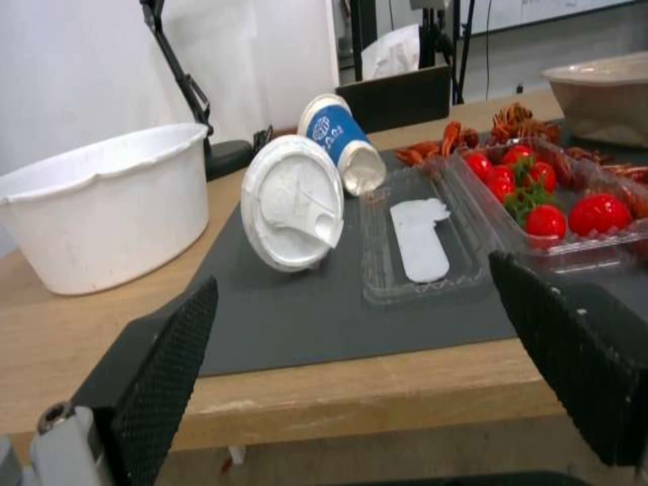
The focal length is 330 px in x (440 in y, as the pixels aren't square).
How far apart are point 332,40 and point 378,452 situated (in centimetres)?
89.9

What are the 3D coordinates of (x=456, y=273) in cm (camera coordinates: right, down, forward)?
(10.2, 1.5, 25.2)

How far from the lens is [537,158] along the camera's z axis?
365 millimetres

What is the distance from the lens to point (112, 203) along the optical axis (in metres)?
0.310

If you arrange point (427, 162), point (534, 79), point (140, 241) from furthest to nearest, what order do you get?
point (534, 79), point (427, 162), point (140, 241)

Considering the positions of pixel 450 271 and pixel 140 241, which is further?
pixel 140 241

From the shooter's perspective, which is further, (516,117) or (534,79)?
(534,79)

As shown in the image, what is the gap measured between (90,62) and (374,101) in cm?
66.6

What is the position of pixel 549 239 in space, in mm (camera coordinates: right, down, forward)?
(150, -4, 216)

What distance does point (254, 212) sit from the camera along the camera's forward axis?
0.875ft

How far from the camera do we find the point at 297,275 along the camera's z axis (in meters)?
0.298

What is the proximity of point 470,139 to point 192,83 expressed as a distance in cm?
52.4

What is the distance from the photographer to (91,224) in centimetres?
30.9

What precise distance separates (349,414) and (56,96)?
96.4 cm

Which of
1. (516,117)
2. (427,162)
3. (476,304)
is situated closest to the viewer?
(476,304)

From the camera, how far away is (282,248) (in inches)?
10.90

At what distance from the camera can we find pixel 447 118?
0.678 meters

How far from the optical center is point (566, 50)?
98.23 inches

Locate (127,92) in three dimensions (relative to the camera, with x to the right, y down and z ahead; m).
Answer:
(-0.469, -0.279, 0.785)

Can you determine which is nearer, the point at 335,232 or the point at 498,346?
the point at 498,346

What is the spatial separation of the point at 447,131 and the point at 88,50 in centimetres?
81.3

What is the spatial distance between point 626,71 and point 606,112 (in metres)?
0.107

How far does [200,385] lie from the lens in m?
0.217
